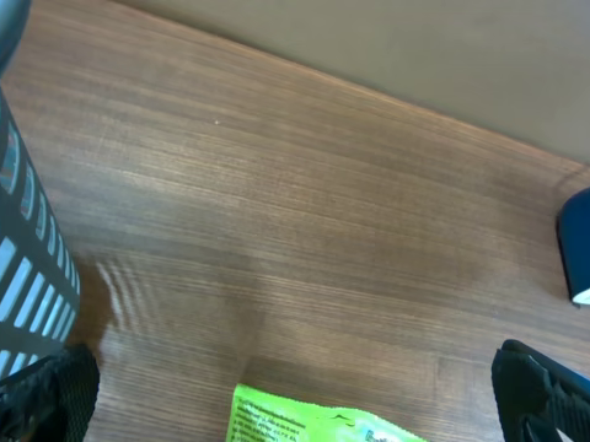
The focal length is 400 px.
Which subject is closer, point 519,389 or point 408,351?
point 519,389

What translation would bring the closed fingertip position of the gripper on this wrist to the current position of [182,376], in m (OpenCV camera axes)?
(-0.087, 0.086, 0.212)

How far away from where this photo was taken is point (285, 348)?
33.2 cm

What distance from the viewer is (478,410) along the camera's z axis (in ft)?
1.145

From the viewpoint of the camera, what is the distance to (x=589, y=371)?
0.389 metres

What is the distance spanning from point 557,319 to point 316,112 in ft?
1.084

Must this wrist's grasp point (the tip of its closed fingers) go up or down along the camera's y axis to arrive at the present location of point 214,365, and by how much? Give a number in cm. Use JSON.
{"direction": "down", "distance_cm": 8.0}

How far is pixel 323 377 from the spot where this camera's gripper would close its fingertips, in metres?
0.255

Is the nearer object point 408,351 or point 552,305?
point 408,351

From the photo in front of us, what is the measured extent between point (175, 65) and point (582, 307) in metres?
0.498

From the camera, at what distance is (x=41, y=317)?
0.691 ft

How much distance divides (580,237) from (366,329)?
0.825 feet

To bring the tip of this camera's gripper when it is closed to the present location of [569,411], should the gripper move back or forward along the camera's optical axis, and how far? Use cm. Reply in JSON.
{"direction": "back", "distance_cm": 2.6}

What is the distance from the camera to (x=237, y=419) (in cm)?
29.8

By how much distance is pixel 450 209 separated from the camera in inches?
16.74

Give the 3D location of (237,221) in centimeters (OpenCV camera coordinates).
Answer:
(-5.2, 0.1, 36.5)

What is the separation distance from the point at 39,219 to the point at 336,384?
0.252 m

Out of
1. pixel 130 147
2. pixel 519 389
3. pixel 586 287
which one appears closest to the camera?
pixel 519 389

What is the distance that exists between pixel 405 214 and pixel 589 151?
274 mm

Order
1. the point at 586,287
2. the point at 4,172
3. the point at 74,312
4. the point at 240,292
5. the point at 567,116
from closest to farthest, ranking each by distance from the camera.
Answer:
the point at 4,172 → the point at 74,312 → the point at 240,292 → the point at 586,287 → the point at 567,116

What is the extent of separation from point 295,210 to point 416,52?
0.208m

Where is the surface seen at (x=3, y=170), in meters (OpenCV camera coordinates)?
(-0.104, -0.018, 0.142)

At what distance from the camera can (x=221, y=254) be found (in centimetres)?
35.0

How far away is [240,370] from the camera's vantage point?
0.318 metres

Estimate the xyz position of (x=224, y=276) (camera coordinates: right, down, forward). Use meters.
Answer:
(-0.061, 0.048, 0.343)

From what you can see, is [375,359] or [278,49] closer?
[375,359]

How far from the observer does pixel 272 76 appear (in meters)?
0.438
